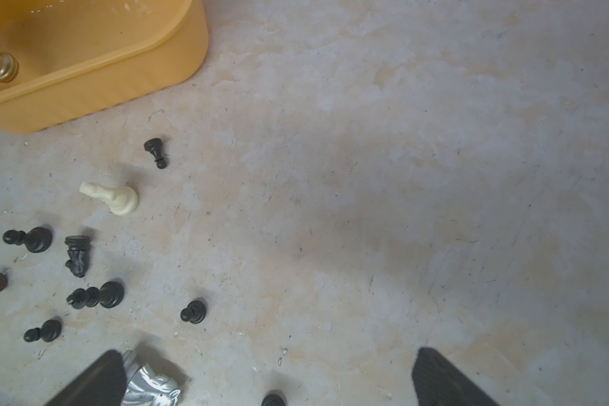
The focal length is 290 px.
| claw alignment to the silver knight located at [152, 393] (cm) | 8.3 left, then 12.5 down |
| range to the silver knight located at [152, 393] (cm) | 20.4 |
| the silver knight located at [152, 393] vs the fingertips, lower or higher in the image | lower |
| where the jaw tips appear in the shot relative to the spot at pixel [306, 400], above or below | above |
